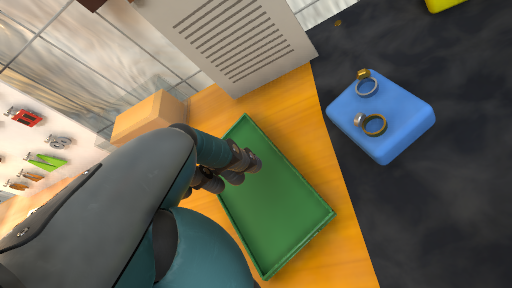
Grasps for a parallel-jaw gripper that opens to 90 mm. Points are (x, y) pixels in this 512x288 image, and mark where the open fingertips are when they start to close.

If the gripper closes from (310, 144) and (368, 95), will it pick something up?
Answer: No

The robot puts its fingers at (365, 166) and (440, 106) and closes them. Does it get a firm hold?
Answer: Yes

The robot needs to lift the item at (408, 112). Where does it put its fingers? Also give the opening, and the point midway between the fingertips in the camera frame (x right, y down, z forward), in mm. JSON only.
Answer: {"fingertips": [[344, 147], [411, 85]], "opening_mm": 87, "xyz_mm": [120, -27, 302]}

